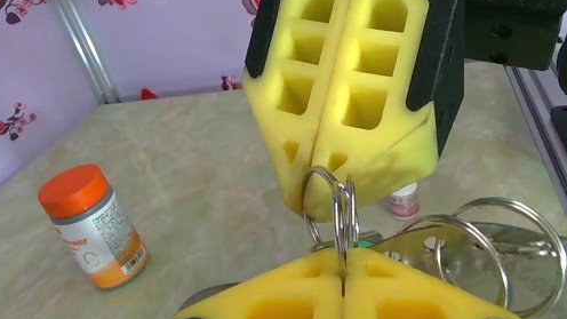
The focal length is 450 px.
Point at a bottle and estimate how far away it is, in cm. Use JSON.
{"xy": [80, 201], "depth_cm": 37.0}
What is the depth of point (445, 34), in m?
0.102
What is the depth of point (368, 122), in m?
0.117
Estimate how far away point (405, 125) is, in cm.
10.1
